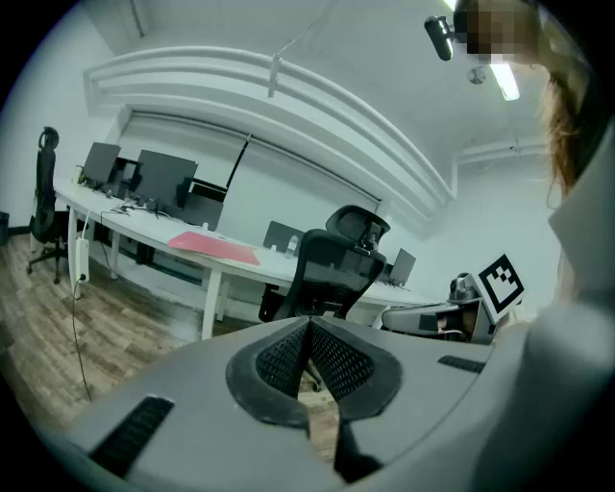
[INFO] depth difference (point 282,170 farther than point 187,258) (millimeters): 857
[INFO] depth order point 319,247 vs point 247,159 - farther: point 247,159
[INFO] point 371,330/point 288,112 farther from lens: point 288,112
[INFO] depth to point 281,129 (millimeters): 1159
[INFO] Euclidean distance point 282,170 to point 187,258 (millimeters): 1236
